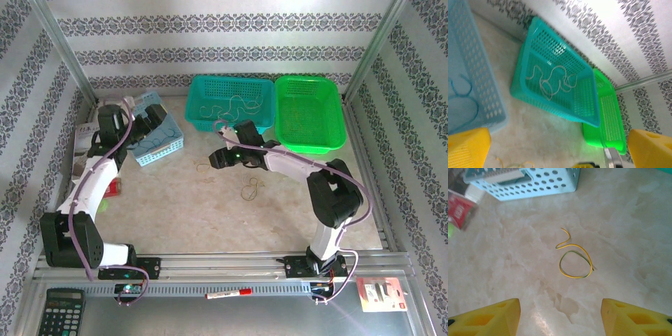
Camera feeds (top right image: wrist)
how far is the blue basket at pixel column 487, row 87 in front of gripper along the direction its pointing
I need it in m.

0.173 m

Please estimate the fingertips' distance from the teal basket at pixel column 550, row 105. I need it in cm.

23.1 cm

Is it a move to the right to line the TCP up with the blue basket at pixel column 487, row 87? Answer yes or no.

No

